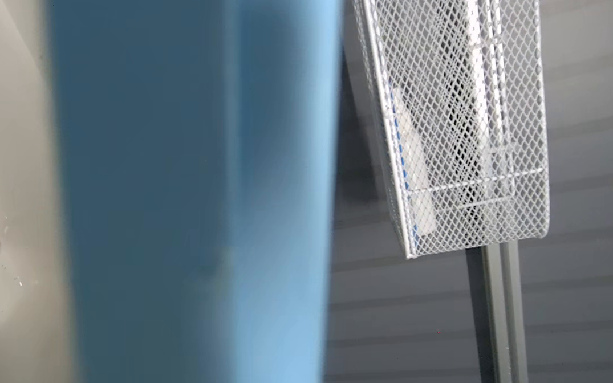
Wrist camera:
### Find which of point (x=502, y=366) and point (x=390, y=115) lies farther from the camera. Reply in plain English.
Ranking point (x=502, y=366) and point (x=390, y=115) by depth, the farther comes out as point (x=502, y=366).

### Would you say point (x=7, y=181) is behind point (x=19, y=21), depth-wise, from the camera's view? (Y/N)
Y

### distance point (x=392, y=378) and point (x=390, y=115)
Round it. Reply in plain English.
The segment joining point (x=392, y=378) and point (x=390, y=115) has a length of 0.40 m.

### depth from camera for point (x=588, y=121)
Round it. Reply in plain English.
The range from the camera to point (x=588, y=121) is 0.43 m.

